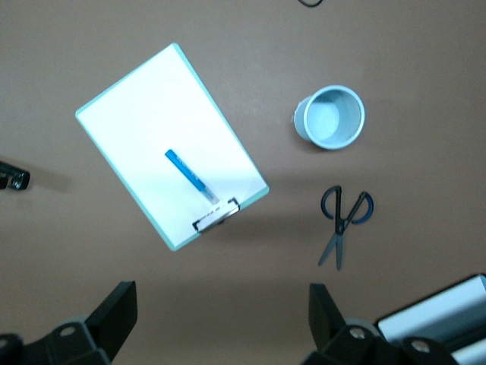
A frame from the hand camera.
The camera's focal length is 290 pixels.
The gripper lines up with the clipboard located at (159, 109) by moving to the left.
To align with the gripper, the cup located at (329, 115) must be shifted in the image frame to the left.
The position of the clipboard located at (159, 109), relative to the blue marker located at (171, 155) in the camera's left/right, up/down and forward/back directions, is 2.0 cm left, 8.1 cm up and 0.1 cm back.
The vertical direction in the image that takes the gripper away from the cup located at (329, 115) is down.
